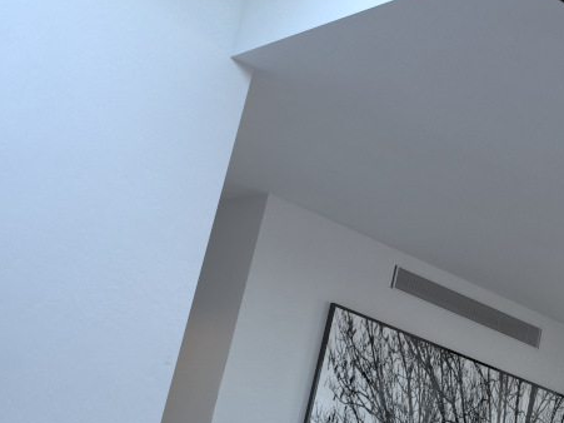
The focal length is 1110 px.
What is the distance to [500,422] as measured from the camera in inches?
330

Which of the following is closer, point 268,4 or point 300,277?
point 268,4

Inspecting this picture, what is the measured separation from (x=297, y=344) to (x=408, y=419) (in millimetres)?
1068

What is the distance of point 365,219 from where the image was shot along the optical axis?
292 inches

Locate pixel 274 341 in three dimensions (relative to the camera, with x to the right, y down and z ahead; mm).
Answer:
(-53, 840, 7267)

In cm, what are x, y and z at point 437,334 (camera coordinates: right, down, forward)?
(111, 88, 812)

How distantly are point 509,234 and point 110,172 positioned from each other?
304 centimetres

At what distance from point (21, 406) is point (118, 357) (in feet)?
1.58

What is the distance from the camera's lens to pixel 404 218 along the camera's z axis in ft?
23.5

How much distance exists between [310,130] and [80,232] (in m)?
1.71

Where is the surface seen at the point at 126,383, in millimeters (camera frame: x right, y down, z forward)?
(-675, 747, 4814)

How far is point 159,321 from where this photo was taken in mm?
4930

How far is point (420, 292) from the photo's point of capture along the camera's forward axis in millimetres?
8563

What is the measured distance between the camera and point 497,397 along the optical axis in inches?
330

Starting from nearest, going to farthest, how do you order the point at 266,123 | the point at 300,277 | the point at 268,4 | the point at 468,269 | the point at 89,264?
the point at 89,264 → the point at 268,4 → the point at 266,123 → the point at 300,277 → the point at 468,269

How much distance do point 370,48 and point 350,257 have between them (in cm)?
306

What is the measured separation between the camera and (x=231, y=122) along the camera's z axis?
17.2 ft

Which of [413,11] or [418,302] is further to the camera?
[418,302]

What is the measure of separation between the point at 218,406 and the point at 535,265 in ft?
7.57

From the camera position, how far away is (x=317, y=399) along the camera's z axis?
24.3 feet

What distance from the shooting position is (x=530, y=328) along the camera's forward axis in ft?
29.0

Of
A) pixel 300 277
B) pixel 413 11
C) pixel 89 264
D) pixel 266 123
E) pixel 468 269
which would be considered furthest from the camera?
pixel 468 269

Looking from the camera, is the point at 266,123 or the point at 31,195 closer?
the point at 31,195
